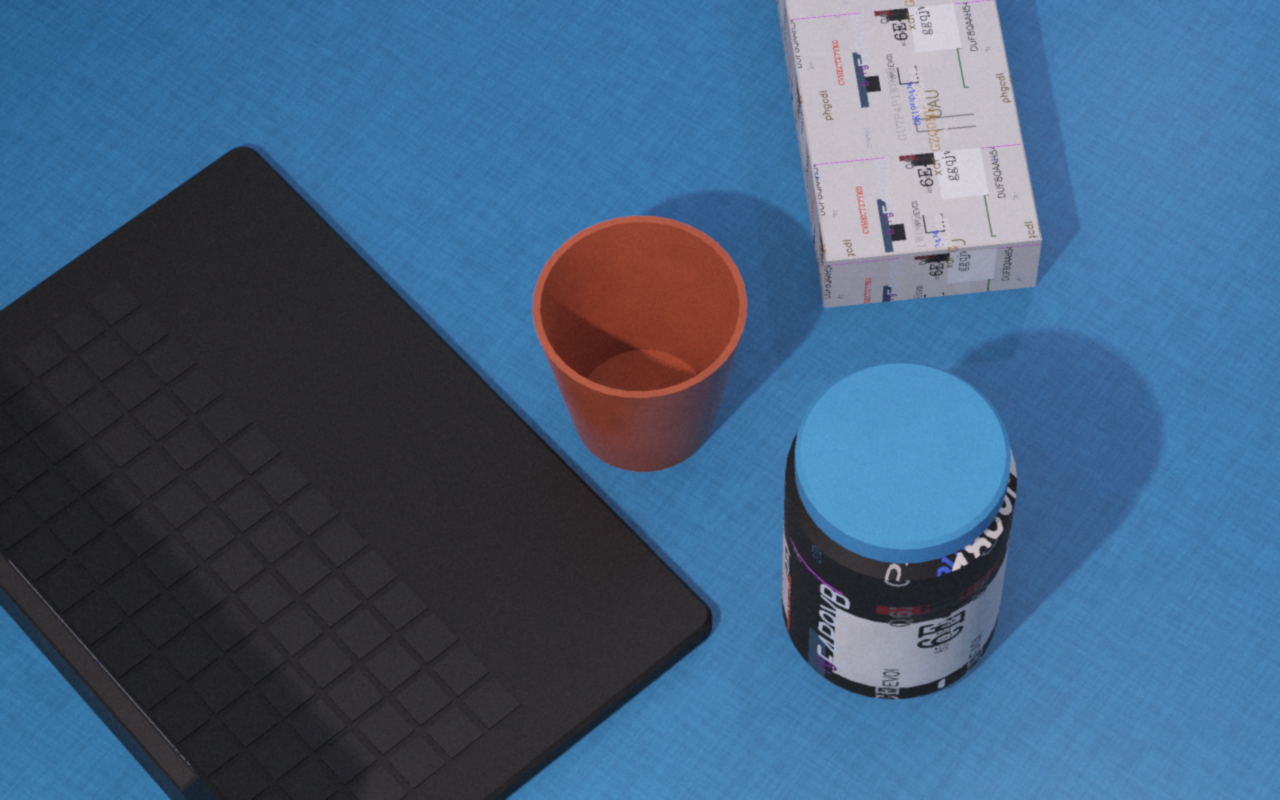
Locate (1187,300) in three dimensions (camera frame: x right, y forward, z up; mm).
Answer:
(230, 1478, 42)

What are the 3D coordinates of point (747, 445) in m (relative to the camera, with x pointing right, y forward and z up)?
(0.044, 1.447, -0.019)

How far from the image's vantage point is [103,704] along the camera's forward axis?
1177 mm

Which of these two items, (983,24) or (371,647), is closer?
(371,647)

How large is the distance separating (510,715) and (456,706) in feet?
0.07

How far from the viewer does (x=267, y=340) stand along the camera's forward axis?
4.802 ft

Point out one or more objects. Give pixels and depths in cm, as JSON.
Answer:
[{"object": "jar", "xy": [896, 529], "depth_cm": 128.2}, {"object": "laptop", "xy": [303, 521], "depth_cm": 141.9}]

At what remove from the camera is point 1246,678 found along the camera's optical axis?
1389 millimetres

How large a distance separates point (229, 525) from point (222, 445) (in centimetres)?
3.8

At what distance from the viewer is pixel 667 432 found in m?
1.40

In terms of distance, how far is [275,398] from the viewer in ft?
4.75

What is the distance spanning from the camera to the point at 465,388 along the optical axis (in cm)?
145.0

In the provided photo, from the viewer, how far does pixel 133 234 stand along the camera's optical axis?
4.894 feet

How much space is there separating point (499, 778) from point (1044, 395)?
28.3 centimetres

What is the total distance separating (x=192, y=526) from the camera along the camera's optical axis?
141.9 cm

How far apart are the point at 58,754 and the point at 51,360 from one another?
0.572ft

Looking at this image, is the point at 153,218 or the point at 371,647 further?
the point at 153,218
